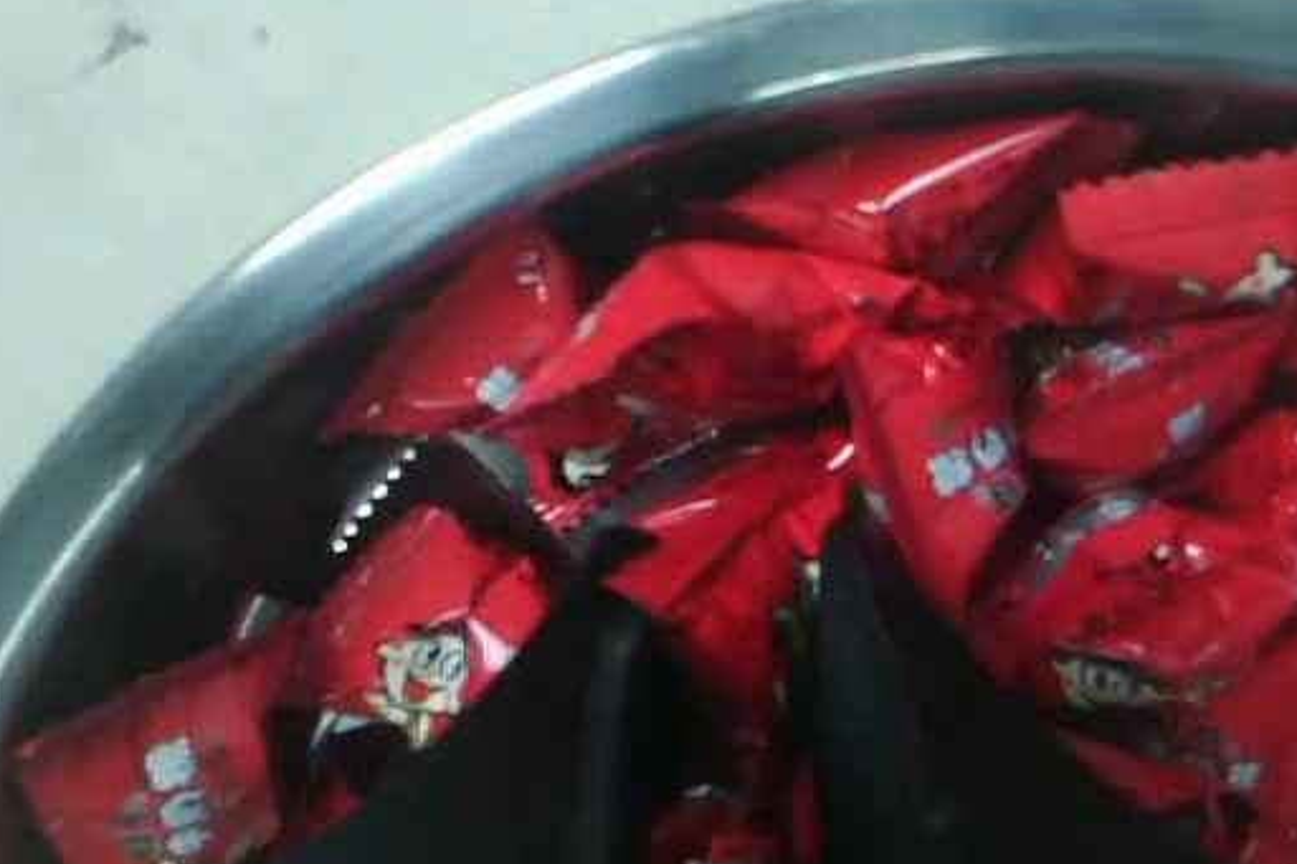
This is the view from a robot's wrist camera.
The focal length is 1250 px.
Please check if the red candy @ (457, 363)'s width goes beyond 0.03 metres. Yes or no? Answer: no
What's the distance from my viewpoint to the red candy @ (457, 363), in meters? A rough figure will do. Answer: 0.12
